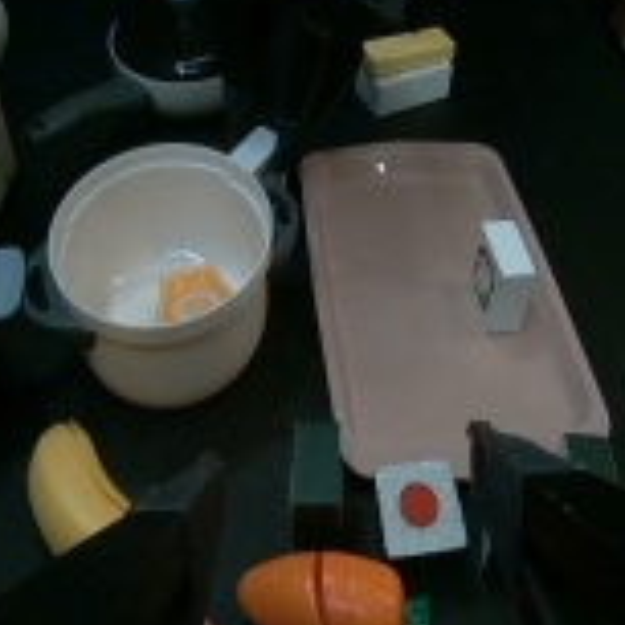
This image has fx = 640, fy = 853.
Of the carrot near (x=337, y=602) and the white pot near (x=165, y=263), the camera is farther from the white pot.
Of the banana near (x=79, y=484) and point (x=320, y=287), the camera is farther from point (x=320, y=287).
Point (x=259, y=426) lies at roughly 390 mm from the camera.
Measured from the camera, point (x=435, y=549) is 318 mm away.
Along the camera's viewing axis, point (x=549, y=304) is 443 mm out.
